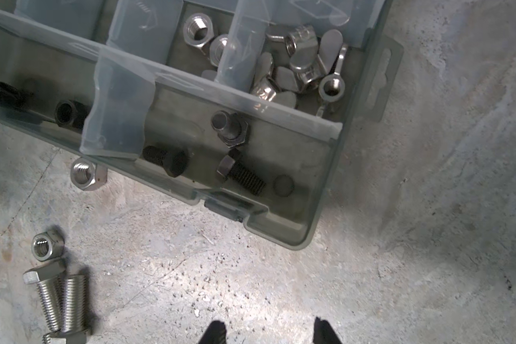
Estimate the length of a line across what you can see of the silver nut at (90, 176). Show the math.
Real size ≈ 2.9 cm
Edge pixels: (71, 169), (106, 182)
Size in the image = √((106 - 71)² + (182 - 169)²) = 37 px
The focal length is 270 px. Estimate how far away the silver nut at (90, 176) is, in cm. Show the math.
Distance from the camera = focal length · real size / size in the image = 270 · 2.9 / 37 = 21.2 cm
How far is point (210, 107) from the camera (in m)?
0.21
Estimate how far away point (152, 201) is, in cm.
21.7
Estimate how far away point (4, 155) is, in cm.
24.4
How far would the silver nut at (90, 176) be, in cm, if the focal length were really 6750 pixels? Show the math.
Distance from the camera = focal length · real size / size in the image = 6750 · 2.9 / 37 = 529.1 cm
